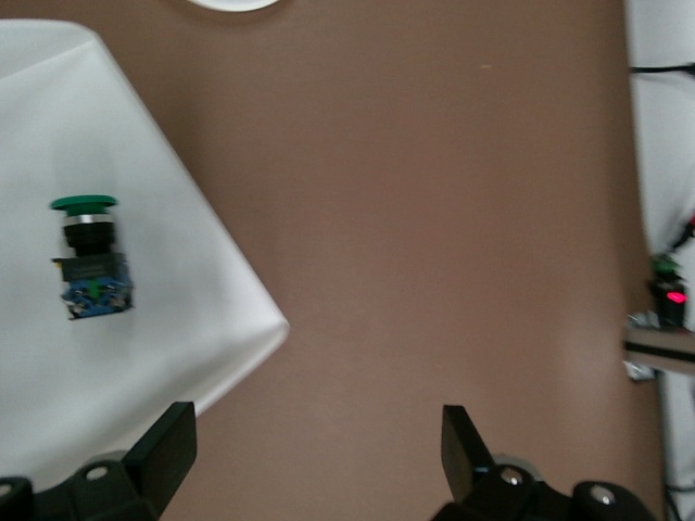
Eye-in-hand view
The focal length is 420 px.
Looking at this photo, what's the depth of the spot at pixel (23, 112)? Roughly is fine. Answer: 295 mm
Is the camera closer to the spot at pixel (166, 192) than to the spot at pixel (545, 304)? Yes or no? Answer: Yes
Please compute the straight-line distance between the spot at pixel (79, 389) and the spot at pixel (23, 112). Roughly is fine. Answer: 201 mm
